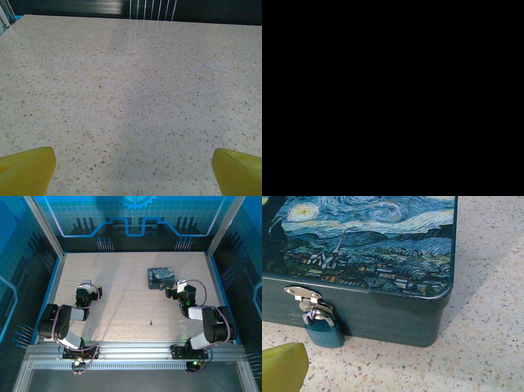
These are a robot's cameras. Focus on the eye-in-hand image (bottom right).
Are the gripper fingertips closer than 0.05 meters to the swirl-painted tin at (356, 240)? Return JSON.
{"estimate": false}
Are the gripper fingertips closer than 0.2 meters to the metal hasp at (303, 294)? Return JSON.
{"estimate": true}
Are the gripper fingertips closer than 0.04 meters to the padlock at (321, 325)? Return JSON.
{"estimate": false}
